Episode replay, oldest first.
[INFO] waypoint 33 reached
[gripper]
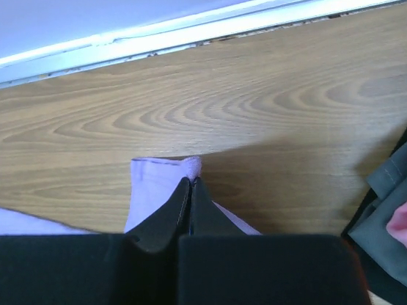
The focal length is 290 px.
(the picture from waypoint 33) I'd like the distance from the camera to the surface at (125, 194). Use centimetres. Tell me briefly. 31.2 cm from the camera.
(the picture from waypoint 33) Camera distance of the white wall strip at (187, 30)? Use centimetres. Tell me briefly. Looks like 27.3 cm.
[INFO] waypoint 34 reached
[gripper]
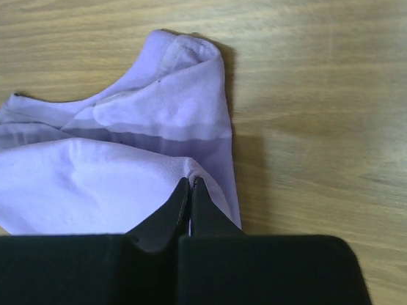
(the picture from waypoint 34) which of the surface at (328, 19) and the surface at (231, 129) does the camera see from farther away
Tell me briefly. the surface at (231, 129)
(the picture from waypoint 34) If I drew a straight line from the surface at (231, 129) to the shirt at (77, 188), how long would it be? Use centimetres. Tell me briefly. About 13.4 cm apart.
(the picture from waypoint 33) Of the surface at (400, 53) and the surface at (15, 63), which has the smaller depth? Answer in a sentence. The surface at (400, 53) is nearer the lens.
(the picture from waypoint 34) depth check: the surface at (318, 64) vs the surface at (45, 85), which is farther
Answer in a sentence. That would be the surface at (45, 85).
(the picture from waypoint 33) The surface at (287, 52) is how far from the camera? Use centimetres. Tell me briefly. 24.0 cm.
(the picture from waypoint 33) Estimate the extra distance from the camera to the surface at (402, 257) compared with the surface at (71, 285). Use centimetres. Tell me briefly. Around 14.6 cm deeper.
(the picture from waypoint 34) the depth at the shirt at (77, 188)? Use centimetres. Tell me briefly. About 22.9 cm from the camera.
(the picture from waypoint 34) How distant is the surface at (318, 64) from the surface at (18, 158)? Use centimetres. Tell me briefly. approx 22.8 cm
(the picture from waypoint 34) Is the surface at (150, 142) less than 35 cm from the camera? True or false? true
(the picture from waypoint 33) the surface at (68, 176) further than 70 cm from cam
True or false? false
